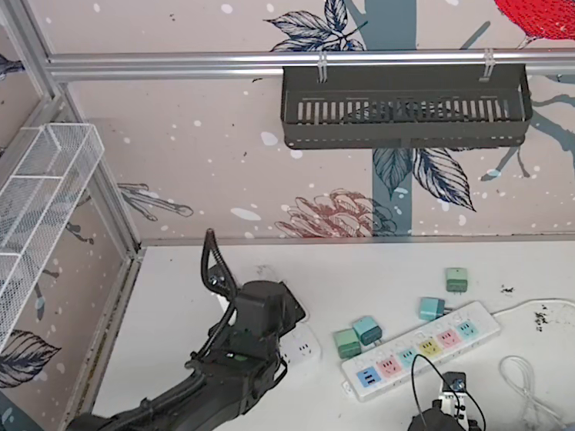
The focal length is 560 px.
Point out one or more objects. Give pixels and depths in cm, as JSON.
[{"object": "black wire basket", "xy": [368, 107], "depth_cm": 107.8}, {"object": "teal plug adapter", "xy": [369, 332], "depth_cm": 105.3}, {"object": "green plug adapter", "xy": [347, 345], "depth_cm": 104.4}, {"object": "teal plug adapter by strip", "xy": [429, 309], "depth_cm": 109.0}]
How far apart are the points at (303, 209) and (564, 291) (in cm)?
57.6
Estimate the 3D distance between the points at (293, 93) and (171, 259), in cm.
48.1
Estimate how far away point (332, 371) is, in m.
1.022
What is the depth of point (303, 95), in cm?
95.7
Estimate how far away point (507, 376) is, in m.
1.008
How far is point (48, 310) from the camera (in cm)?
98.4
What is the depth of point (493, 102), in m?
0.960
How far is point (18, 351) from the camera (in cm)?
90.4
